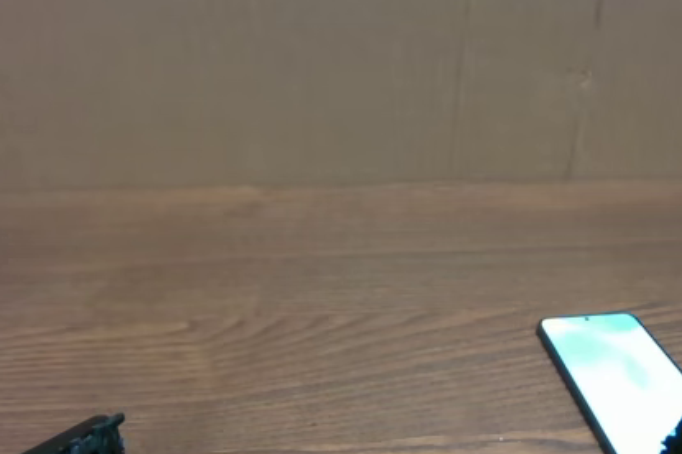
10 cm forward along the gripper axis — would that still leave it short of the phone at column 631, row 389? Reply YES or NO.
YES
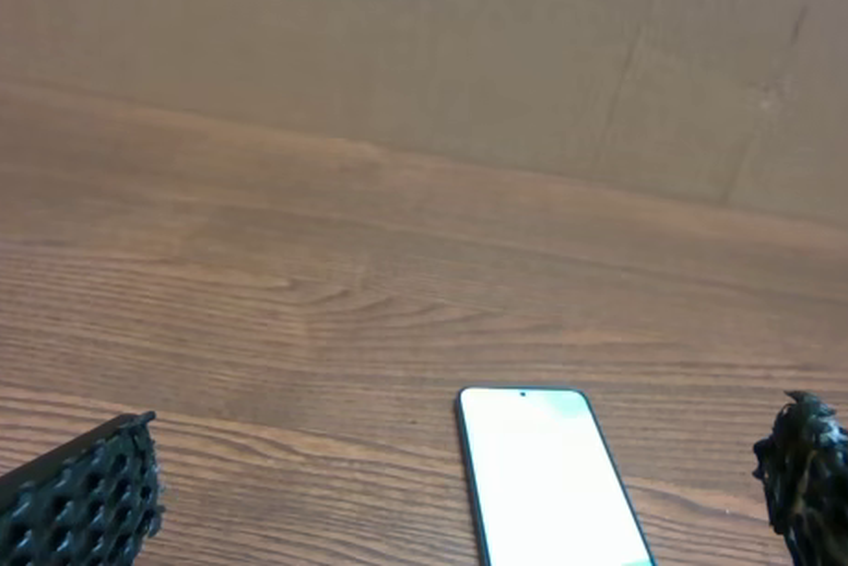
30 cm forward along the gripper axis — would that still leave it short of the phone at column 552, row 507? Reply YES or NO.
NO
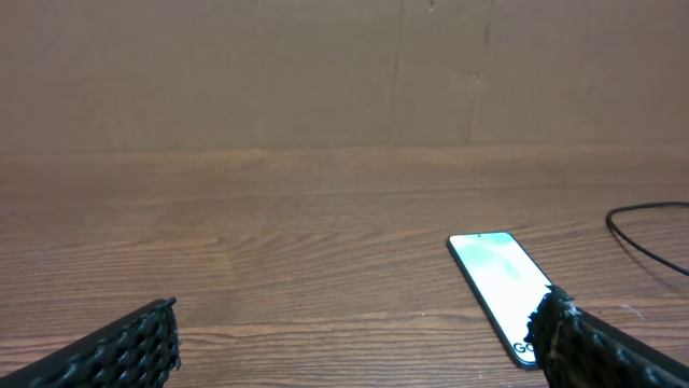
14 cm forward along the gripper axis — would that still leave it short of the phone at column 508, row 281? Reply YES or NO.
YES
